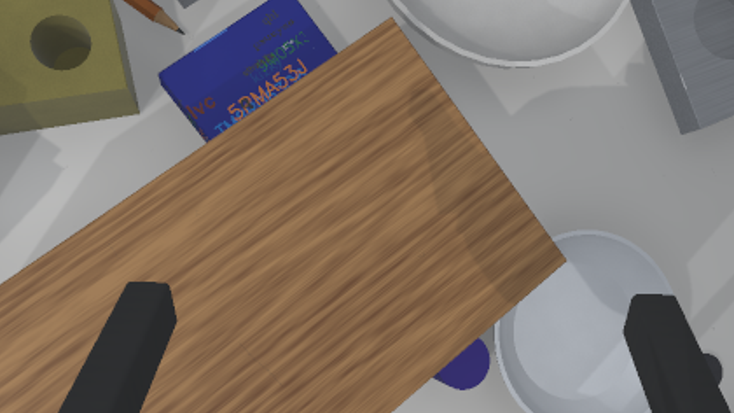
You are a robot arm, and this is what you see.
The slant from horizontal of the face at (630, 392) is 41°.
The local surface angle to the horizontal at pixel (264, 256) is 0°.
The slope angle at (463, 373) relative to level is 0°.
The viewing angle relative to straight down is 13°.
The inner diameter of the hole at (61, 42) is 25 millimeters.
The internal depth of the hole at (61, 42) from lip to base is 45 millimeters.
